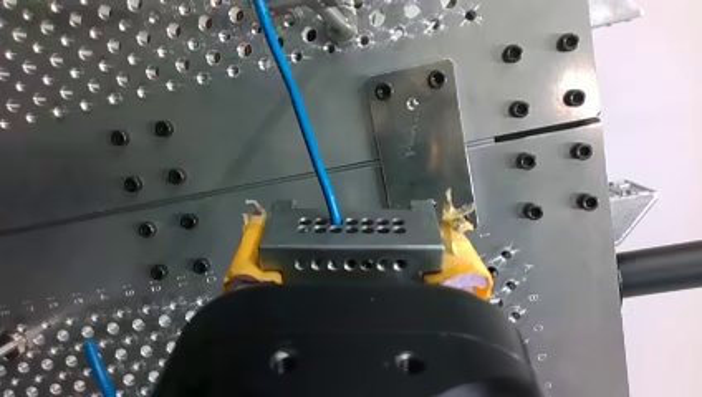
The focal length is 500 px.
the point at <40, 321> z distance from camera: 36.1cm
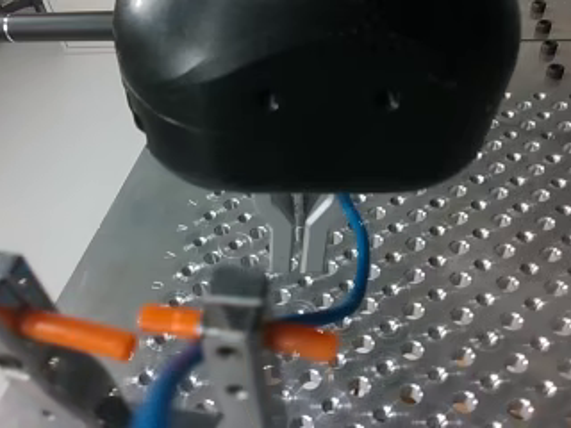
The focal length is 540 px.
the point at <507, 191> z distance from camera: 29.1cm
